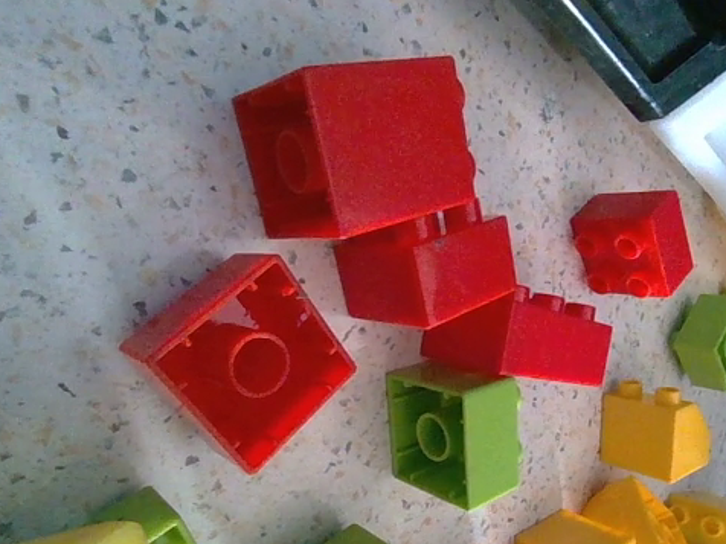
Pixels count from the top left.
Input: Determine whether the green brick at x=456, y=448 is narrower than 0.02 m. Return a boolean.
Output: false
Input: Depth to the red lego at x=243, y=349, please. (Unit: m) No need to be exact. Use a full sentence.
Output: The distance between the lens and the red lego at x=243, y=349 is 0.12 m.
Input: Now find how far the green brick at x=456, y=448 is from the red lego at x=243, y=349. (Unit: m) No need to be exact. Use a full sentence.
Output: Taking depth into account, the red lego at x=243, y=349 and the green brick at x=456, y=448 are 0.06 m apart.
